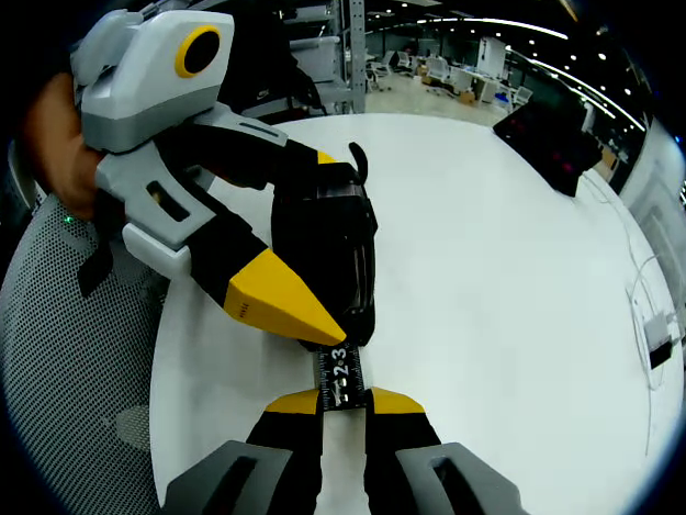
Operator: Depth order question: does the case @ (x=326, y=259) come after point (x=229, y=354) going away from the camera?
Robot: No.
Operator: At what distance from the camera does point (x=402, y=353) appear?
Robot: 13.5 cm.
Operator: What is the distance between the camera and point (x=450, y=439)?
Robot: 9.7 cm.
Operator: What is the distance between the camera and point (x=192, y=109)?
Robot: 9.7 cm.
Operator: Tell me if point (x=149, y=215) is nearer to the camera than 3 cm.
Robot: No.
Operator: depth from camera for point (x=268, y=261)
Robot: 8.2 cm.
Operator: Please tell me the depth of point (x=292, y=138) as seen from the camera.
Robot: 33.3 cm.
